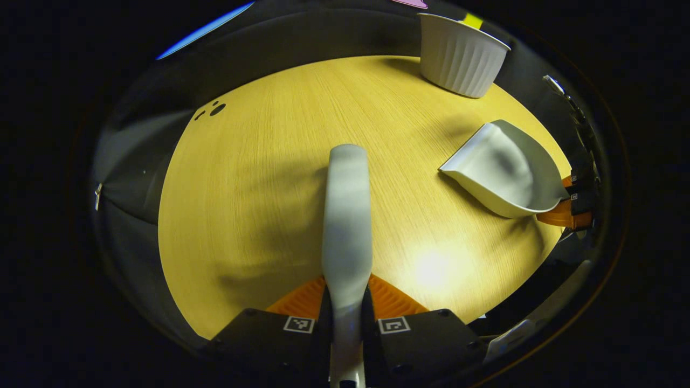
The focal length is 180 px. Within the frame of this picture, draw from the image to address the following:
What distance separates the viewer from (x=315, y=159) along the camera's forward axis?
22.3 cm

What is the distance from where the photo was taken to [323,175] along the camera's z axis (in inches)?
8.38

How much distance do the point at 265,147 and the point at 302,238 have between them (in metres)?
0.167

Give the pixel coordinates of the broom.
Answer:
(346,216)

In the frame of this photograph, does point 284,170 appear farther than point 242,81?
No

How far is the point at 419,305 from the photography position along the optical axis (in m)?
0.082

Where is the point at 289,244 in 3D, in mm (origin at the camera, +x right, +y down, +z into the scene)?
(-62, 63, 184)

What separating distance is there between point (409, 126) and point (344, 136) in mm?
104

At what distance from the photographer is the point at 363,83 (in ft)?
0.957

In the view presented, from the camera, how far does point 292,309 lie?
8.1 centimetres

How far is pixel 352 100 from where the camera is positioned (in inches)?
10.52

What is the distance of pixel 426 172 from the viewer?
207 millimetres

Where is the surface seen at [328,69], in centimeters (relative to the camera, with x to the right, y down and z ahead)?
(-4.0, -37.6, 33.4)

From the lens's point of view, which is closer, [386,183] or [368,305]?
[368,305]

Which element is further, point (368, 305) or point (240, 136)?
point (240, 136)

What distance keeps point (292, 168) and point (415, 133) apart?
189 mm

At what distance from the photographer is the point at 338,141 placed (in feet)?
0.756

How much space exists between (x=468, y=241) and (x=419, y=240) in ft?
0.235
